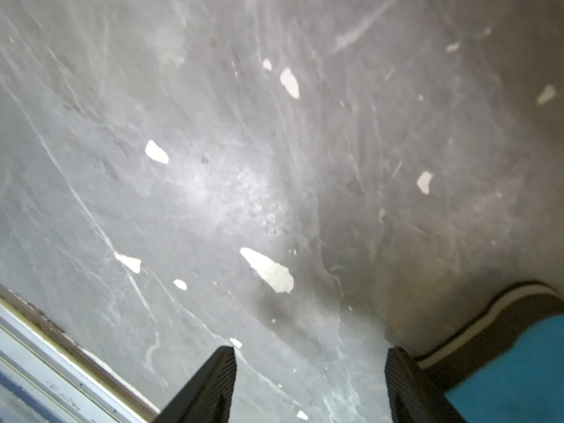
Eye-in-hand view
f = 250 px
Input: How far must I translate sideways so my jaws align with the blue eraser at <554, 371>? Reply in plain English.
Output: The side-to-side move that centers the gripper on the blue eraser at <554, 371> is 3.0 inches right.
